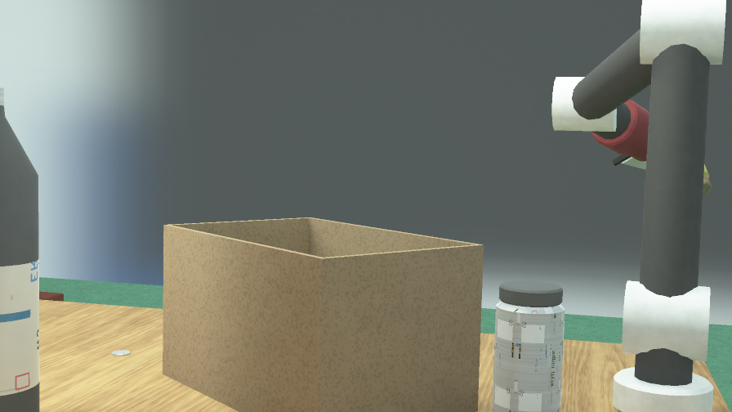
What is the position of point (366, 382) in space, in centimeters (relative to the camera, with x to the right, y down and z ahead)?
(0.0, 16.0, 84.1)

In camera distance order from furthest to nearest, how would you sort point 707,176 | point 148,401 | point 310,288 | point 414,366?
point 707,176
point 148,401
point 414,366
point 310,288

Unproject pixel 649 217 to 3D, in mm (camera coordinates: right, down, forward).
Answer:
(289, 11, 940)

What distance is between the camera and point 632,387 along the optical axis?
0.92 metres

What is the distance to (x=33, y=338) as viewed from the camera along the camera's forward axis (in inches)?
33.12

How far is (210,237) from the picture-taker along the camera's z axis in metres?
0.95

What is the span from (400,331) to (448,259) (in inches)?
3.42

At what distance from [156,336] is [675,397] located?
667 mm

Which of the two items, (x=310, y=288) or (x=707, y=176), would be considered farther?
(x=707, y=176)

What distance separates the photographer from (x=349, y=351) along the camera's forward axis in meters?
0.82

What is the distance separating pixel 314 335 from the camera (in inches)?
31.90

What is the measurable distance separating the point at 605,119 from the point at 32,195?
2.435 feet

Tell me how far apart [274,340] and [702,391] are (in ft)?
1.39

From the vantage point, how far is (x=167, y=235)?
3.356 ft

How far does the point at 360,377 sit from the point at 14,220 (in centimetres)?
33.7

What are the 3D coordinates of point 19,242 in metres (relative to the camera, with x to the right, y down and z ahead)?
(-0.307, 0.032, 0.816)

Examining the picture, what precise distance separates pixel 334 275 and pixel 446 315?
0.481 ft

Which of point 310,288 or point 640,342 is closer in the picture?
point 310,288

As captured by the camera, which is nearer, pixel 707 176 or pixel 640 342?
pixel 640 342

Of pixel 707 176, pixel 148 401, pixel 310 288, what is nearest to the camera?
pixel 310 288

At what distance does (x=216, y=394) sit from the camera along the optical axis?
0.95 metres

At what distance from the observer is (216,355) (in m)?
0.95

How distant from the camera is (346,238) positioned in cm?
108.8
